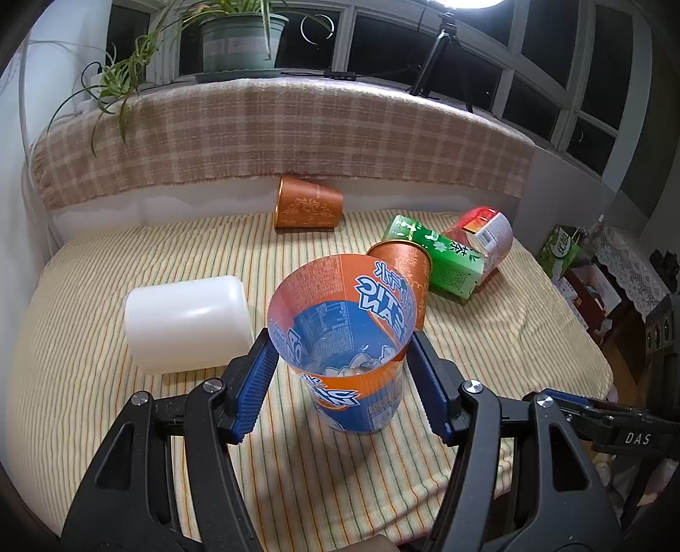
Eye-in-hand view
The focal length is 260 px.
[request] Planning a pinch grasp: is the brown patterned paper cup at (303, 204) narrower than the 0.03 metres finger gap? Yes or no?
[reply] no
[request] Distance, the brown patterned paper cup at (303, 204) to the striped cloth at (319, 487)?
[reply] approximately 29.4 centimetres
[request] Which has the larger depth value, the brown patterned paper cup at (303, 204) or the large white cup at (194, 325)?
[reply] the brown patterned paper cup
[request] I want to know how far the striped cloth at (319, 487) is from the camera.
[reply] approximately 13.6 centimetres
